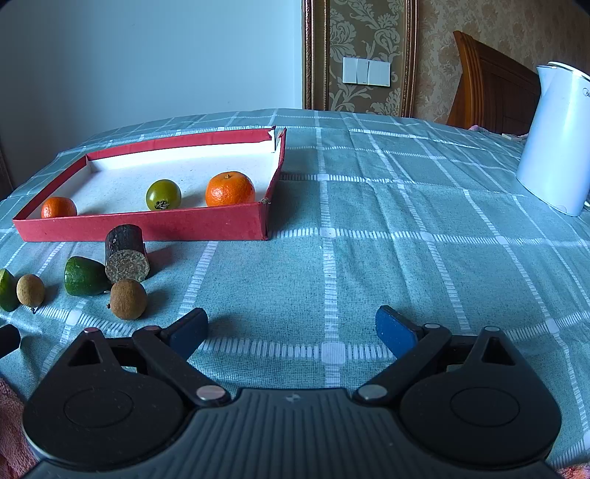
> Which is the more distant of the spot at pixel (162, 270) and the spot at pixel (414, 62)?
spot at pixel (414, 62)
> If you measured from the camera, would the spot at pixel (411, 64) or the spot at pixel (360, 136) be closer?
spot at pixel (360, 136)
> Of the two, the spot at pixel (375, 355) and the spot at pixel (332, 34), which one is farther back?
spot at pixel (332, 34)
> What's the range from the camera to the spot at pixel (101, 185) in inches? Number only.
12.2
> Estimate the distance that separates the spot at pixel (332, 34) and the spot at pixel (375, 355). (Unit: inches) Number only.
34.6
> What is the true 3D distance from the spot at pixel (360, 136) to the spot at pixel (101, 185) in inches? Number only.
16.4
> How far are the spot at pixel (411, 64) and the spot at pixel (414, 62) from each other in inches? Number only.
0.7
